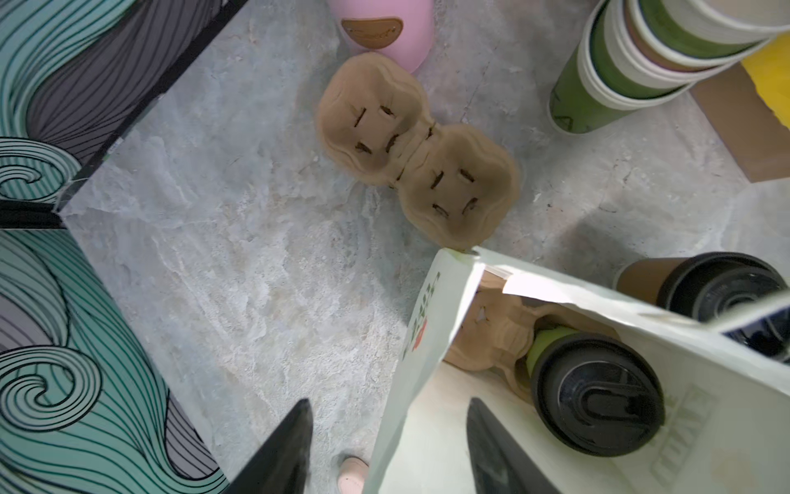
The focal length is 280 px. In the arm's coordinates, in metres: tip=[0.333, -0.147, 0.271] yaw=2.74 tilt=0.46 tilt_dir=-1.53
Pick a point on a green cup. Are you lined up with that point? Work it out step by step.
Green cup: at (595, 393)
Spot straight below the gripper: (428, 285)
Gap right in the picture: about 0.134 m
Gap up in the picture: about -0.054 m
Picture right, in the arm's axes = (cos(yaw), sin(yaw)) = (cos(2.74), sin(2.74)) = (-0.920, 0.391)
Picture up, in the arm's axes = (-sin(yaw), cos(yaw)) = (-0.391, -0.920)
Move = gap right * picture right + gap up * picture up = 0.134 * (-0.920, 0.391) + (-0.054) * (-0.391, -0.920) = (-0.102, 0.102) m
New position = tip + move = (0.333, -0.147) + (-0.102, 0.102) = (0.231, -0.045) m
Distance to move = sqrt((-0.102)^2 + 0.102^2) = 0.144 m
Lined up (within 0.02 m)? 0.144 >= 0.02, so no
